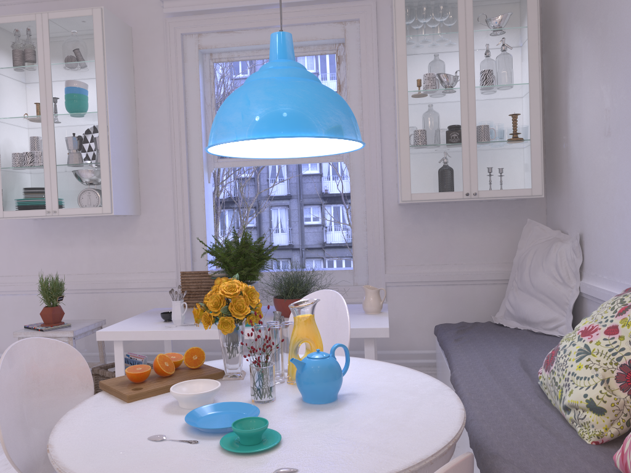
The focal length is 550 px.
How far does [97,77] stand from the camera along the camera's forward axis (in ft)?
11.3

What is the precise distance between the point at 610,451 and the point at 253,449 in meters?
1.00

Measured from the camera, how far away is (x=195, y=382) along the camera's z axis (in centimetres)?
167

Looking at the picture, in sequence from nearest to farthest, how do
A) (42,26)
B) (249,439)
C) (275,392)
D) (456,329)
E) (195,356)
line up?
(249,439) < (275,392) < (195,356) < (456,329) < (42,26)

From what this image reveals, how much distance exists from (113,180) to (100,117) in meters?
0.40

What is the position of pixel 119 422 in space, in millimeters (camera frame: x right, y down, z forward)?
(-530, 503, 1476)

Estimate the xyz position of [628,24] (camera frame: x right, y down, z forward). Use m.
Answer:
(1.31, -0.89, 2.28)

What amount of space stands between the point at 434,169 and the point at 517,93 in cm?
63

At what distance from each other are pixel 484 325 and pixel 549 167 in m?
1.08

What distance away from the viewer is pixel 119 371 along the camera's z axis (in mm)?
2877

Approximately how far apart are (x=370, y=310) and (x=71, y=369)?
169 cm

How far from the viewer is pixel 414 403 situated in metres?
1.54

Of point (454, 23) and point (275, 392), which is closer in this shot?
point (275, 392)

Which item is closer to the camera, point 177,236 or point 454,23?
point 454,23

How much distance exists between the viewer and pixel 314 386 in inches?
60.7

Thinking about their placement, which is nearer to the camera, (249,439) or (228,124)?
(249,439)

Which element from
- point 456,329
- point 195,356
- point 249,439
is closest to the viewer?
point 249,439

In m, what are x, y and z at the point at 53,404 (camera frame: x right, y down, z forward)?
(-0.80, 0.51, 1.67)

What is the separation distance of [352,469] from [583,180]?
2299 millimetres

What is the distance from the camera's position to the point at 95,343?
3.93 m

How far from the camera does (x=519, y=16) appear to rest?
312 cm

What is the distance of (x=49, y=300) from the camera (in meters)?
3.41

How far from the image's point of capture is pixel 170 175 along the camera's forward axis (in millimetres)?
3818
